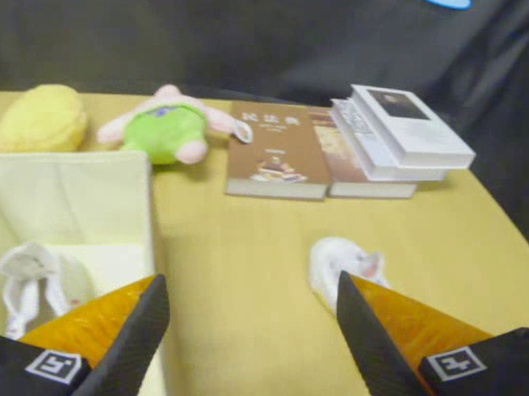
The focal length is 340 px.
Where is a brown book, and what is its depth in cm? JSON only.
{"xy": [275, 167], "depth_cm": 54.7}
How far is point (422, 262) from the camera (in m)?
0.447
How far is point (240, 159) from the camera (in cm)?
55.2
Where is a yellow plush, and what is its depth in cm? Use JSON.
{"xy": [41, 128], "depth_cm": 48.2}
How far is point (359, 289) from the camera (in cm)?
12.7
